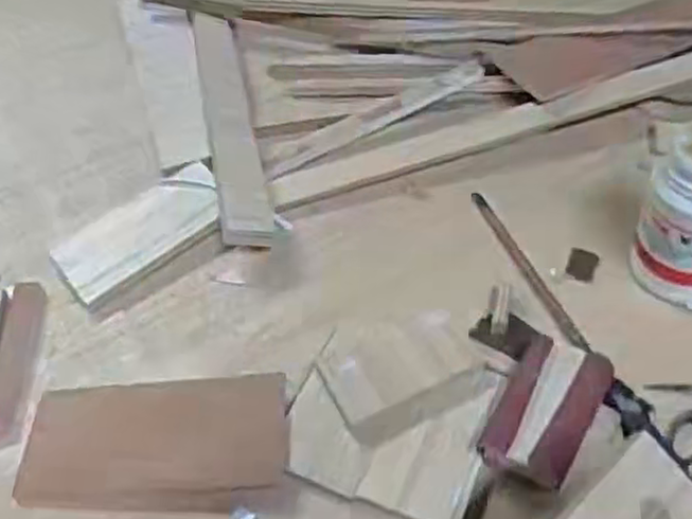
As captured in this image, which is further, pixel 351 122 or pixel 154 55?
pixel 154 55

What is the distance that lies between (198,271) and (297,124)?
0.183m

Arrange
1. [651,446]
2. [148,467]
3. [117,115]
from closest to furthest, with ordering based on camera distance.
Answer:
[651,446], [148,467], [117,115]

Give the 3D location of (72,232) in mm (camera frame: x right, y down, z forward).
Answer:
(-242, -24, 648)

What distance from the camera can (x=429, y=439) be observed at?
1.651 ft

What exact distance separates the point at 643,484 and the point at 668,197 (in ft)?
0.809

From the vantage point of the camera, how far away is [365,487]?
1.613ft

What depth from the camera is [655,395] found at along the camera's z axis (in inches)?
20.96

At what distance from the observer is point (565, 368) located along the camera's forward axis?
509mm

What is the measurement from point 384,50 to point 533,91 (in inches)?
6.69

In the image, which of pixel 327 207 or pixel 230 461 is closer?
pixel 230 461

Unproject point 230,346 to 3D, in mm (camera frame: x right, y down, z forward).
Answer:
(-91, 69, 573)

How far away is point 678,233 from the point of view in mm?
527

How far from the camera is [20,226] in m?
0.661

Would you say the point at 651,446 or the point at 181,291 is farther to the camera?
the point at 181,291

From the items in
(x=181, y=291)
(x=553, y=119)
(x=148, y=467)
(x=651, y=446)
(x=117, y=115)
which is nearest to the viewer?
(x=651, y=446)

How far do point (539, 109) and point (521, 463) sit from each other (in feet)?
1.176

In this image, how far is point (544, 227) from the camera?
2.066 feet

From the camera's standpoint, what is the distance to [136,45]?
0.828 metres

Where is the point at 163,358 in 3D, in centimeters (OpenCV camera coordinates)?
(-14.3, 7.8, 57.2)

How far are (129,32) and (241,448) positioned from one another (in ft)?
1.772

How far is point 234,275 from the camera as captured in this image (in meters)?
0.619

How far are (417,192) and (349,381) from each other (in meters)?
0.214
